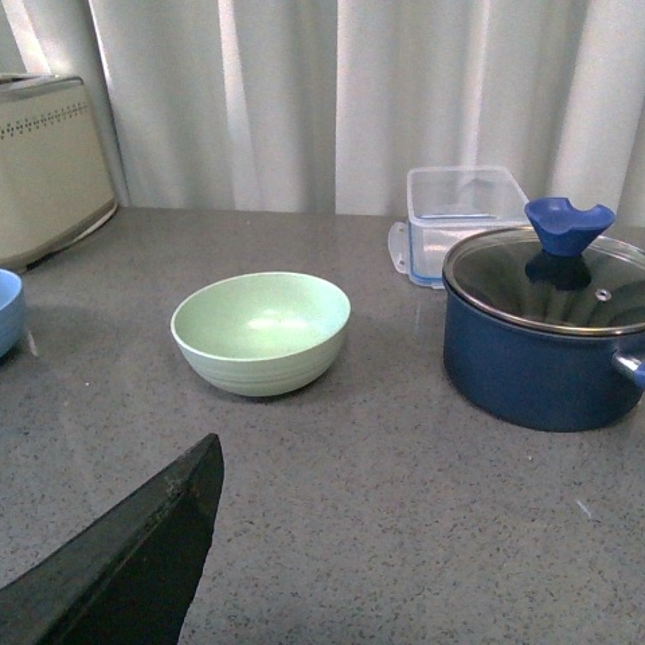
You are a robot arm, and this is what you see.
Along the tool's pointing axis, how far past the tip is the navy pot at (x=550, y=350)? Tell me briefly. -> The navy pot at (x=550, y=350): 214 millimeters.
Which way is the navy pot at (x=550, y=350) from the gripper, left or right? Tell me briefly. -> Hmm, right.
